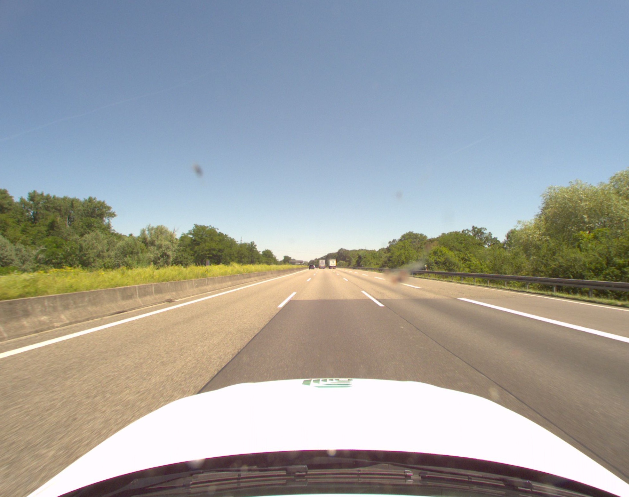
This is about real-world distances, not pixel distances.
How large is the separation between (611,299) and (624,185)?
654 inches

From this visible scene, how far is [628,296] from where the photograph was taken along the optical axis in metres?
11.9

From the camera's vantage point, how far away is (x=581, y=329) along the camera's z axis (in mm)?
6962

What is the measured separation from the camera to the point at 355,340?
6.18m

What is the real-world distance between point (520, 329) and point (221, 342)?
21.6 ft

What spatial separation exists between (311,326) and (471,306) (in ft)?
20.9

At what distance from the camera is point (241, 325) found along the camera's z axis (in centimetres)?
777

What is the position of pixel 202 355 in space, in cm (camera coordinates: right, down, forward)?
(-192, 180, 528)

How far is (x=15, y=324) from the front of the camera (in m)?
7.09

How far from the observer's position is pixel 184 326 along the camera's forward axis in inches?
308

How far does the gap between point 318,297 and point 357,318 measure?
5812 millimetres

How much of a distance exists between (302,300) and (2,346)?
8728mm

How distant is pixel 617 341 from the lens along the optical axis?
5631 mm

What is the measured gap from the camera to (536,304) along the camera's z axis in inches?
432

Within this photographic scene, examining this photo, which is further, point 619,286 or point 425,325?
point 619,286

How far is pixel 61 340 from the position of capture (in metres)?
6.59

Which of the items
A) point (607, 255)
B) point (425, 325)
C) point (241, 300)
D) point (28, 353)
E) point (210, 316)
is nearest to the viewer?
point (28, 353)

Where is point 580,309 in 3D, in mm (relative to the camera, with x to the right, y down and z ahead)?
(8414, 1933, 9531)

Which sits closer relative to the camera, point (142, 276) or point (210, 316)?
point (210, 316)

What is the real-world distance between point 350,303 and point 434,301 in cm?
348

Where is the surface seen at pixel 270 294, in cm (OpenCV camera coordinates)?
(-225, 236, 1583)

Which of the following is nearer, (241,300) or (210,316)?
(210,316)

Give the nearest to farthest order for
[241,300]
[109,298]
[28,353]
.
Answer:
[28,353]
[109,298]
[241,300]
